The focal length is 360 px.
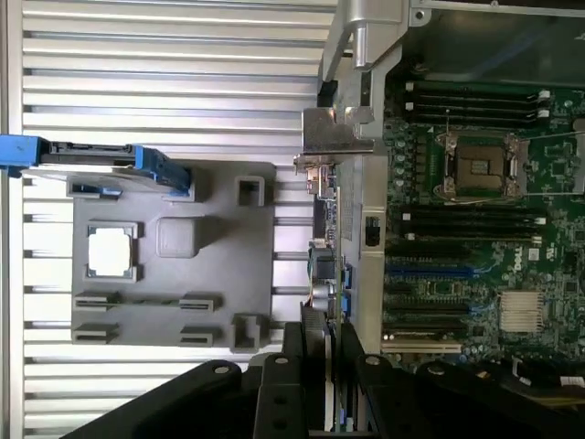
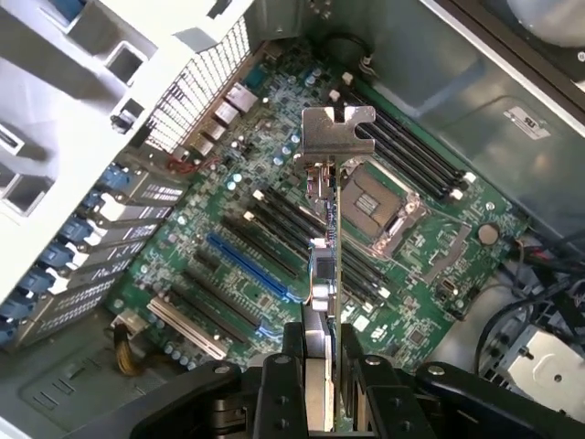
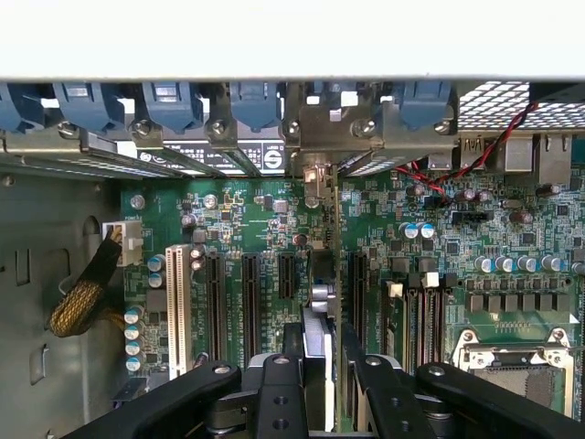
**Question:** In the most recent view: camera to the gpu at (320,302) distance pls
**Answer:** 14.2 centimetres

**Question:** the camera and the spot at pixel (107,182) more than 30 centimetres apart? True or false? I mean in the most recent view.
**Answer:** False

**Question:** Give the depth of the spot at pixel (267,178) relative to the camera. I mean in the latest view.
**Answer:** 20.7 centimetres

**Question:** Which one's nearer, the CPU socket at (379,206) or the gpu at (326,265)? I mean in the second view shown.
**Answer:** The gpu

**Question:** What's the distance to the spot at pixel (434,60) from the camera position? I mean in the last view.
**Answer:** 5.6 centimetres

